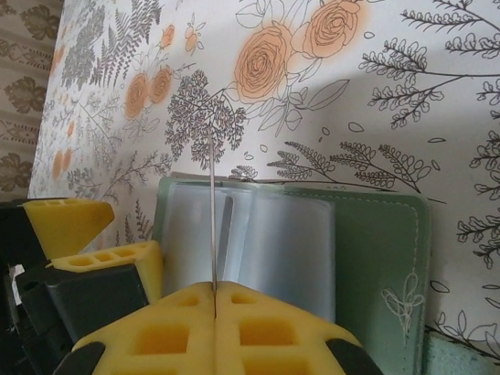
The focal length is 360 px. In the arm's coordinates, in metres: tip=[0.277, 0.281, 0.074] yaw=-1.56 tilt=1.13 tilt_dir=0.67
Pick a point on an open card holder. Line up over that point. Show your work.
Open card holder: pixel (372, 247)
Going straight down, the gripper lands at: (330, 296)
Error right in the picture ≈ 0.014 m
Error up in the picture ≈ 0.016 m
Picture right, in the arm's axes = (cos(yaw), sin(yaw)) = (cos(-1.56), sin(-1.56)) = (0.011, -1.000)
Picture up, in the arm's axes = (-sin(yaw), cos(yaw)) = (1.000, 0.011)
Move = error right × picture right + error up × picture up = 0.014 × (0.011, -1.000) + 0.016 × (1.000, 0.011) = (0.016, -0.014) m
Goal = tip + move = (0.277, 0.281) + (0.016, -0.014) = (0.293, 0.267) m
Length of the move = √(0.016² + (-0.014)²) = 0.021 m
Already lined up (within 0.02 m)? 0.021 ≥ 0.02, so no
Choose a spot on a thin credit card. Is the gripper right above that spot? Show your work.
Thin credit card: pixel (213, 219)
Going straight down, the gripper lands at: (330, 296)
Error right in the picture ≈ -0.046 m
Error up in the picture ≈ 0.033 m
Picture right, in the arm's axes = (cos(yaw), sin(yaw)) = (cos(-1.56), sin(-1.56)) = (0.011, -1.000)
Picture up, in the arm's axes = (-sin(yaw), cos(yaw)) = (1.000, 0.011)
Move = error right × picture right + error up × picture up = -0.046 × (0.011, -1.000) + 0.033 × (1.000, 0.011) = (0.032, 0.046) m
Goal = tip + move = (0.277, 0.281) + (0.032, 0.046) = (0.309, 0.327) m
Length of the move = √(0.032² + 0.046²) = 0.056 m
Lined up (within 0.02 m)? 0.056 ≥ 0.02, so no
